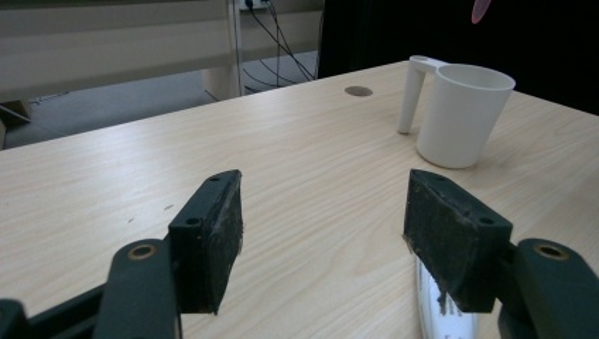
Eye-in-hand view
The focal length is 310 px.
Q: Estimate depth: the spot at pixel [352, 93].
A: It's about 52.3cm away.
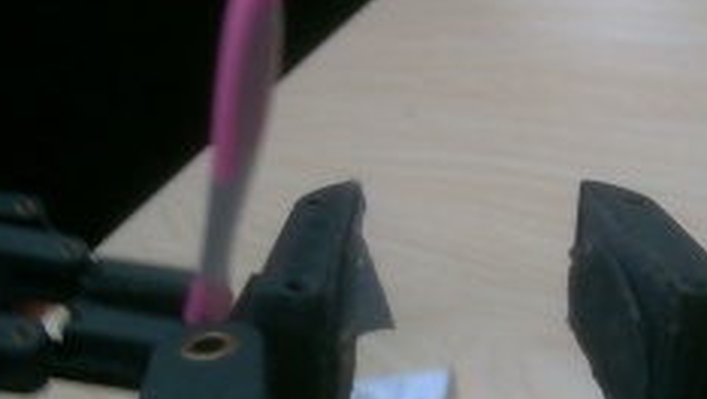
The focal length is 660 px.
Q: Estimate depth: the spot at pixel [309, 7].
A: It's about 147.6cm away.
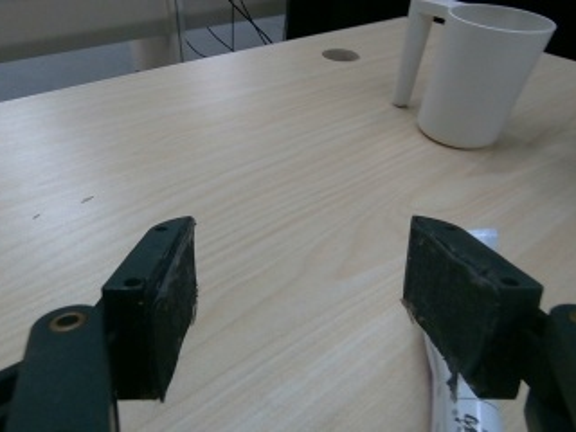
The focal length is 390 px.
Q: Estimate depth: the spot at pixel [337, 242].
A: It's about 24.4cm away.
